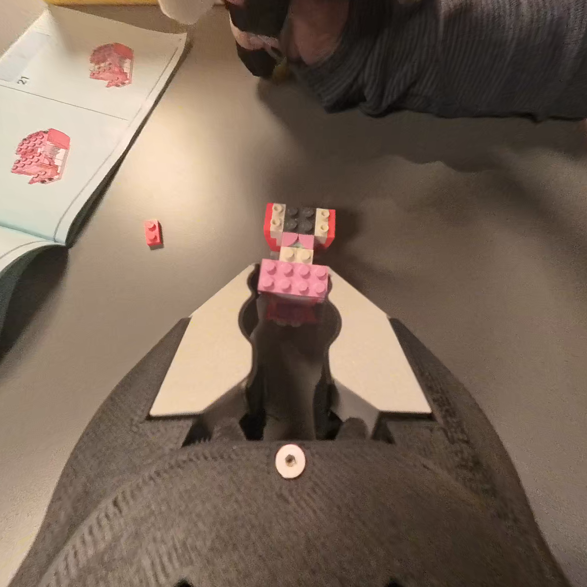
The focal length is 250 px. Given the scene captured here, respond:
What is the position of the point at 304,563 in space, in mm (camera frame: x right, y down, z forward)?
(2, 42, 38)

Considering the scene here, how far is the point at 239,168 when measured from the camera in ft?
0.573

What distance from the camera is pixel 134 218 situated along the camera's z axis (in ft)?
0.522

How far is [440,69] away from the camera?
0.549 ft

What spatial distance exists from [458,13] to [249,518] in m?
0.257

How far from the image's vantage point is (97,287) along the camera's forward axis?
0.146 metres

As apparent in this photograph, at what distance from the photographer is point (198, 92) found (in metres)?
0.192

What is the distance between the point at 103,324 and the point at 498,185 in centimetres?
28.1

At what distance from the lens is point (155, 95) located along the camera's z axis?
0.187m

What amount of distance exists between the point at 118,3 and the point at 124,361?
301 millimetres

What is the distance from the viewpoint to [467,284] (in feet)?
0.522

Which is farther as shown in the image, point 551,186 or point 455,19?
point 551,186

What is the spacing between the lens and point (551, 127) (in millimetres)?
201

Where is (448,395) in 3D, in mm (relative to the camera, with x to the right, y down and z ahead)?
(42, 28, 67)

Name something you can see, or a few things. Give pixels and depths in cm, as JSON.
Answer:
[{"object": "loose red two-stud brick", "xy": [153, 233], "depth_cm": 15.3}, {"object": "grey table", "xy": [206, 159], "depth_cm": 17.5}, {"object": "instruction booklet", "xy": [63, 127], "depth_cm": 17.4}]

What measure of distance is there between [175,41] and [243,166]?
0.135 meters

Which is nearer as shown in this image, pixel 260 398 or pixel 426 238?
pixel 260 398

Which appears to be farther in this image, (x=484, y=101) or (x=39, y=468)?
(x=484, y=101)
